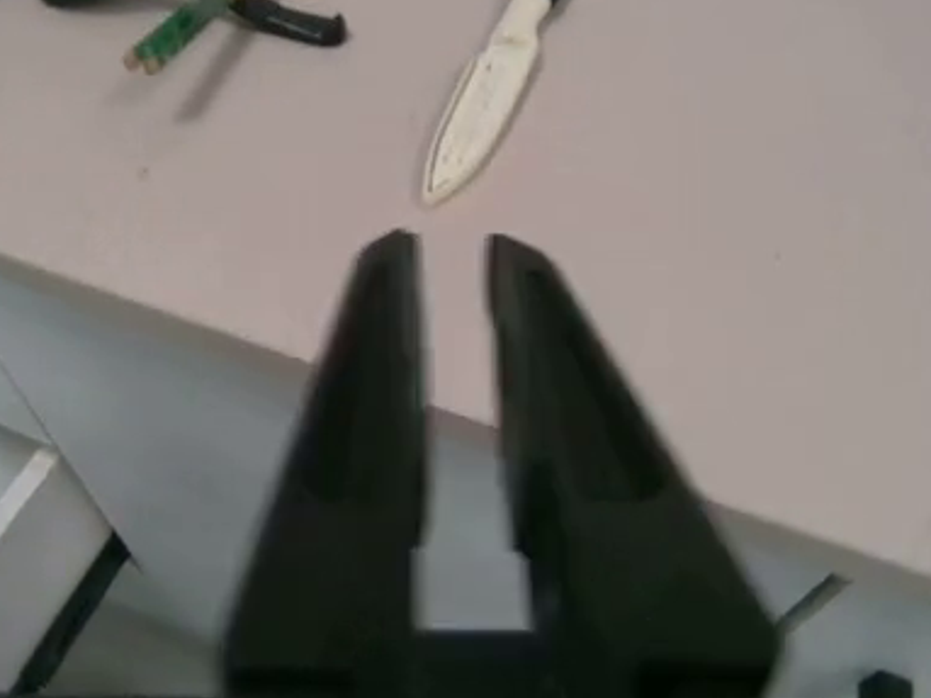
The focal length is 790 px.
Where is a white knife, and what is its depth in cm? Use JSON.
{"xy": [489, 86], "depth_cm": 36.7}
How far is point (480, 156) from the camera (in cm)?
34.1
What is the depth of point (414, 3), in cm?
43.6
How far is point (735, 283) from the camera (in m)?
0.294
